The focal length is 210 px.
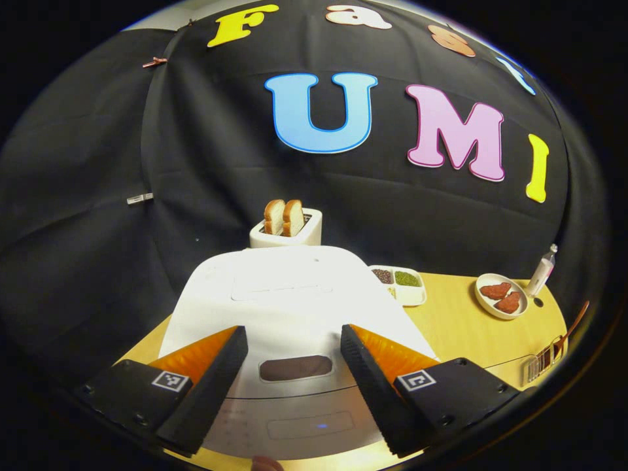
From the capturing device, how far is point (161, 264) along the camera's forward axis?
26.24 inches

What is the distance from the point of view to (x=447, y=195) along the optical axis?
1.671 ft

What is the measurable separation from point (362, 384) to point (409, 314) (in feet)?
1.238

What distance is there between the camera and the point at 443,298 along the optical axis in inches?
17.22

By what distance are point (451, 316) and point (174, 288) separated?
3.245ft

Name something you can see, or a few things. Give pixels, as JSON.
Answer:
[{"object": "rice cooker", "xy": [289, 294]}]

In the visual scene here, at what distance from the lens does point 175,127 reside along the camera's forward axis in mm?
521

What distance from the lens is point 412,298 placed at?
1.447 ft

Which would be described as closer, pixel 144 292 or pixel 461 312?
pixel 461 312

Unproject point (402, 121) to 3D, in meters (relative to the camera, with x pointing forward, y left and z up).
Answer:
(0.455, -0.252, 0.351)

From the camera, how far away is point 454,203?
19.96 inches

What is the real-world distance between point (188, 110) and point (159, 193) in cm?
36.1

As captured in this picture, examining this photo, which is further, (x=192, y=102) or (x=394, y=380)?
(x=192, y=102)

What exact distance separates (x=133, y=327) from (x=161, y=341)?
1.591 feet

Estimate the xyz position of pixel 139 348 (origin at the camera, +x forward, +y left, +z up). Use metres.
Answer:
(0.238, 0.330, -0.252)

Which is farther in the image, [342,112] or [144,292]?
[144,292]

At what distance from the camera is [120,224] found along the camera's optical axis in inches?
18.84

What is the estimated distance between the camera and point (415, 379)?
0.063m
